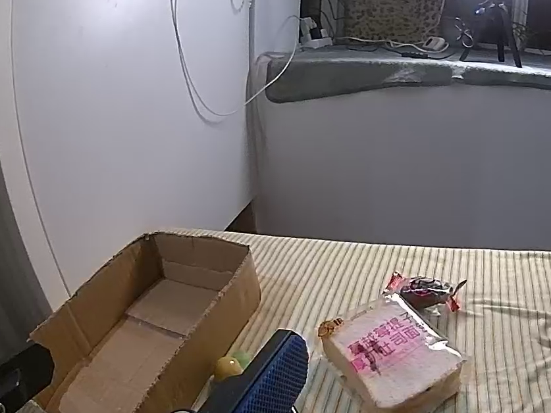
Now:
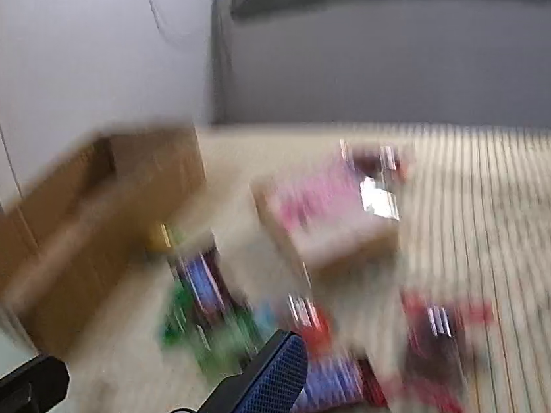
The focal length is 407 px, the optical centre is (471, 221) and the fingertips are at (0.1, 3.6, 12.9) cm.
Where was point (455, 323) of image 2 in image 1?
out of view
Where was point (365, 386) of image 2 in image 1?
out of view
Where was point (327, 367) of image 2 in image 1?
out of view
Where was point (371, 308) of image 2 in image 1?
out of view
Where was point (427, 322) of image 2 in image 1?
out of view
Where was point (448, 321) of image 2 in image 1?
out of view
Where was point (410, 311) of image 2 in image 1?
out of view
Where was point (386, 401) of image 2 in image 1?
out of view
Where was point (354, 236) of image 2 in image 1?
[422, 377]
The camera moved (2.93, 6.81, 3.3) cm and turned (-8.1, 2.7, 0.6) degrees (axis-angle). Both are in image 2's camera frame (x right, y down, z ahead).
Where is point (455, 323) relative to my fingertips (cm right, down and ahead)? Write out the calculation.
In image 1: out of view, so can't triangulate
Depth ≈ 21.2 cm
Right of the camera ≈ -0.8 cm
Down from the camera ≈ 5.5 cm
From the fingertips = (right, down, depth) − fingertips = (-0.8, 5.5, 21.2) − (0.1, 3.6, 12.9) = (-0.9, 1.9, 8.3) cm
Between the fingers? no
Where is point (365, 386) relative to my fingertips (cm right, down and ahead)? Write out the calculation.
In image 1: out of view, so can't triangulate
Depth ≈ 18.6 cm
Right of the camera ≈ -5.3 cm
Down from the camera ≈ 8.2 cm
From the fingertips = (right, down, depth) − fingertips = (-5.3, 8.2, 18.6) − (0.1, 3.6, 12.9) = (-5.4, 4.6, 5.7) cm
Between the fingers? no
